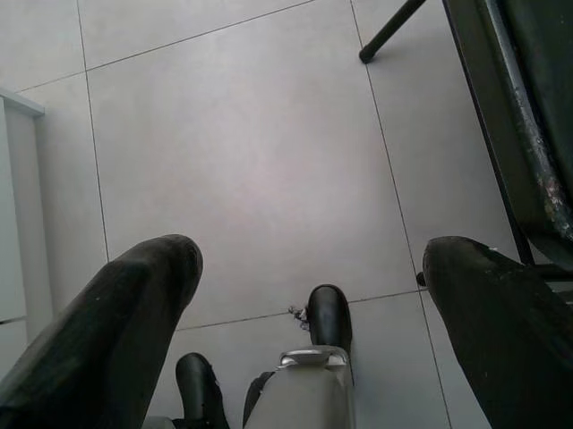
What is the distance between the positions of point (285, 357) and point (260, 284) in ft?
1.013

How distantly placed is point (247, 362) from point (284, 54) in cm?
57.6

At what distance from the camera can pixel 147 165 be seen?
72.8 cm

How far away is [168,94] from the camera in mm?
724

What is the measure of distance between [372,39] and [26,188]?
717 millimetres

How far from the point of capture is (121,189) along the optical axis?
2.425 ft

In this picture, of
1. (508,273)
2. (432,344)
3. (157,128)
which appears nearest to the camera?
(508,273)

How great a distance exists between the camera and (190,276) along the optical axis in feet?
0.318

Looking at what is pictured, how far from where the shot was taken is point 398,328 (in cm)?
60.8

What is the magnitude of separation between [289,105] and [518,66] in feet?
1.658

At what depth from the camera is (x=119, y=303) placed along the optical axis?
0.065 metres

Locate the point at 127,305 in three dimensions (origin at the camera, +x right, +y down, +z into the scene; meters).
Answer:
(-0.029, 0.017, 0.065)

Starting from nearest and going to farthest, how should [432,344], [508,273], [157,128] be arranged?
[508,273]
[432,344]
[157,128]

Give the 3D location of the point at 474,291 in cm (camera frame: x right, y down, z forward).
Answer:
(4.0, 1.7, 7.8)

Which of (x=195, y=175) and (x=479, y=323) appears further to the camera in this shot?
(x=195, y=175)

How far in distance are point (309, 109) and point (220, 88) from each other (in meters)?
0.181

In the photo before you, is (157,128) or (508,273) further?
(157,128)

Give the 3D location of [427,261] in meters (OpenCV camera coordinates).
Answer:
(0.040, 0.014, 0.102)

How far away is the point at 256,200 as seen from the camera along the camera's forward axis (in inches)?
26.54

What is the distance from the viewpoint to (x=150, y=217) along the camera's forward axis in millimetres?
722

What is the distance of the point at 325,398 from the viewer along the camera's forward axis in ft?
0.847

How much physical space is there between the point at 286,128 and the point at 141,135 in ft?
0.992

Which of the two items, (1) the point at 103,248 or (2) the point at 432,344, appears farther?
(1) the point at 103,248
